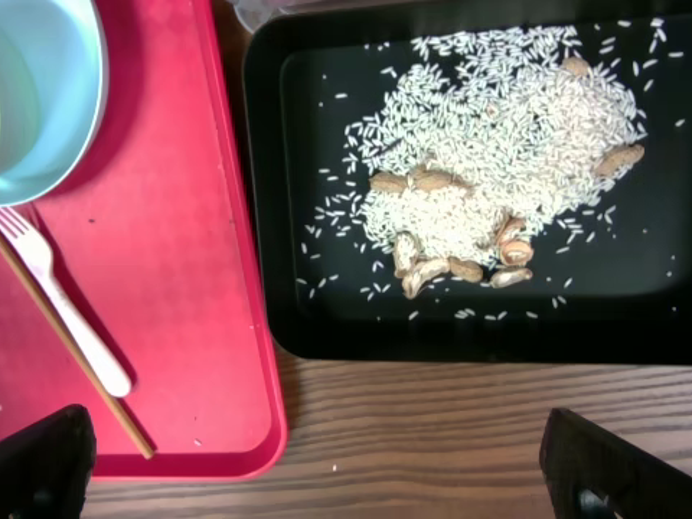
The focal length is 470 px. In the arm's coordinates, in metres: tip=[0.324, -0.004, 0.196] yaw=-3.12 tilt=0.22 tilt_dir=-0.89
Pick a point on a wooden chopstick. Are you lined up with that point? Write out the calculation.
Wooden chopstick: pixel (12, 258)
Spot straight below the gripper: (362, 232)
Offset right in the picture ≈ -0.248 m
Offset up in the picture ≈ -0.029 m
Picture right, in the arm's axes = (cos(yaw), sin(yaw)) = (cos(-3.12), sin(-3.12)) = (-1.000, -0.022)
Picture up, in the arm's axes = (-sin(yaw), cos(yaw)) = (0.022, -1.000)
Move = offset right * picture right + offset up * picture up = -0.248 * (-1.000, -0.022) + (-0.029) * (0.022, -1.000) = (0.247, 0.034) m
New position = tip + move = (0.324, -0.004) + (0.247, 0.034) = (0.571, 0.030) m
Length of the move = sqrt(0.247^2 + 0.034^2) = 0.249 m
Lined up (within 0.02 m)? 0.249 >= 0.02, so no
